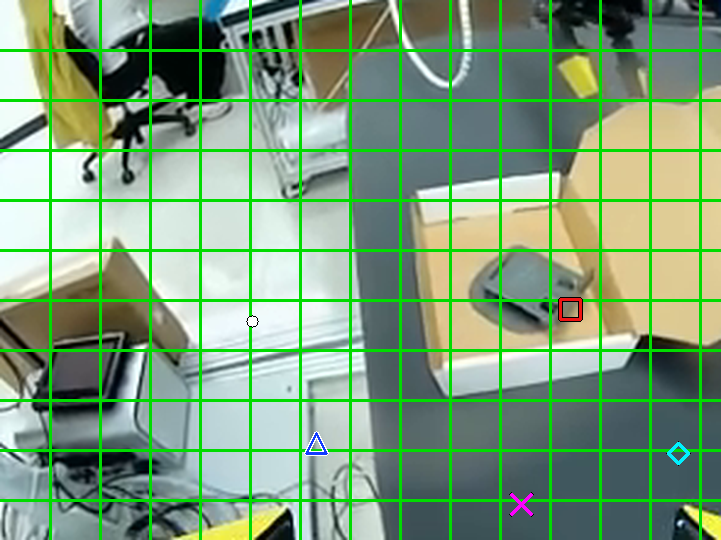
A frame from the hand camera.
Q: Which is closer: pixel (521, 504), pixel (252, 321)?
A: Pixel (521, 504)
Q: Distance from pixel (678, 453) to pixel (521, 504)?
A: Roughly 12.2cm
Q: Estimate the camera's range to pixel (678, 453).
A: Roughly 29.7cm
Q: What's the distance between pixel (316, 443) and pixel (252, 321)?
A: Roughly 46.9cm
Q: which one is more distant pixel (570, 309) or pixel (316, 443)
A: Pixel (316, 443)
